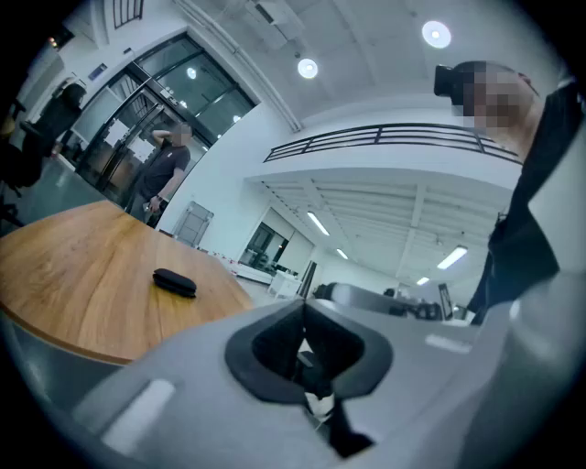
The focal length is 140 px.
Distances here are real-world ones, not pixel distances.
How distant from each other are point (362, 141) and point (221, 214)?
3.229 m

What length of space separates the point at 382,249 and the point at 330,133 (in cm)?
296.4

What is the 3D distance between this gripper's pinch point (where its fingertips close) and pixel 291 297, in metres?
4.261

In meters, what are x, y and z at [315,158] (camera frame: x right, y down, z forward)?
(0.249, -1.170, 1.998)

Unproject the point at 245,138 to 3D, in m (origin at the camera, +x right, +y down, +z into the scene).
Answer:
(-1.337, -2.355, 2.943)

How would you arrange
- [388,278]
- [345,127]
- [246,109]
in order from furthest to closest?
1. [388,278]
2. [246,109]
3. [345,127]

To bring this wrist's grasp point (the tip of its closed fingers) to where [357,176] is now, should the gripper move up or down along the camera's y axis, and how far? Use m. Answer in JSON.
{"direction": "up", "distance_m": 0.761}

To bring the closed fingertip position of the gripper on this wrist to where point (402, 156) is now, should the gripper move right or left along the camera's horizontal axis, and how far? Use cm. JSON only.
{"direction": "right", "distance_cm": 113.3}

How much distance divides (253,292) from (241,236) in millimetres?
1512

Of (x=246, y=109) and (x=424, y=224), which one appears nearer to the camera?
(x=424, y=224)

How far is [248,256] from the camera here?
404.7cm

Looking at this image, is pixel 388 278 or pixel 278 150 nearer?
pixel 278 150

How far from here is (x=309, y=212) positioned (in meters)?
2.951

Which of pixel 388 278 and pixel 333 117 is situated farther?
pixel 388 278

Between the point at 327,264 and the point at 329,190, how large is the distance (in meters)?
3.910

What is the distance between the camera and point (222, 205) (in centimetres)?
303.3

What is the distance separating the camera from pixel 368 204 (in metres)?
2.205

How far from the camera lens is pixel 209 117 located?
2.363m

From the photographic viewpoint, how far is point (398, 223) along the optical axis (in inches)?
83.94

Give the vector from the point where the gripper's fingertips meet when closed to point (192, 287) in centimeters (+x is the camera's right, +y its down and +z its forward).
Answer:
(-37.3, 13.3, 27.8)

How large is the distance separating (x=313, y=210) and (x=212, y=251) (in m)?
2.718

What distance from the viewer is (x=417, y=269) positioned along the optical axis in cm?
293.3

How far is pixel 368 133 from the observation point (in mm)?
1688

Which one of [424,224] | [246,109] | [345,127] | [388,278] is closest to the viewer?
[424,224]

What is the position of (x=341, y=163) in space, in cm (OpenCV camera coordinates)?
(54.4, -89.0, 162.4)

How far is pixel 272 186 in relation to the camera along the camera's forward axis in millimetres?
3475

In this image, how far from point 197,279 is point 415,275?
4805mm
